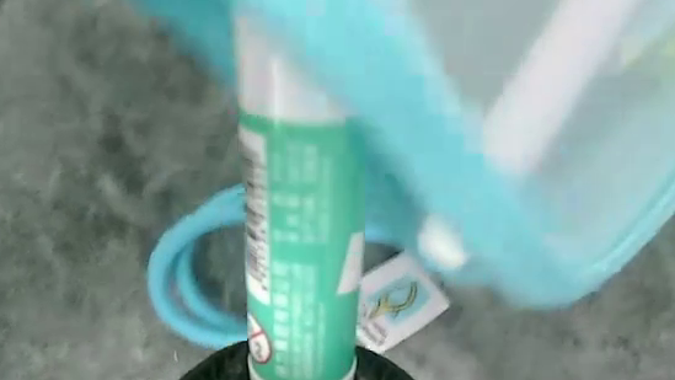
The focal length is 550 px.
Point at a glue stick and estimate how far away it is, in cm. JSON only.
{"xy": [305, 176], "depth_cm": 9.1}
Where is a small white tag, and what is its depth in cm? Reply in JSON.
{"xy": [401, 301], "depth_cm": 16.8}
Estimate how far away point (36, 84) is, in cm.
14.4
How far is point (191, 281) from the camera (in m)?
0.16
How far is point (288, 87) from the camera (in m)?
0.08
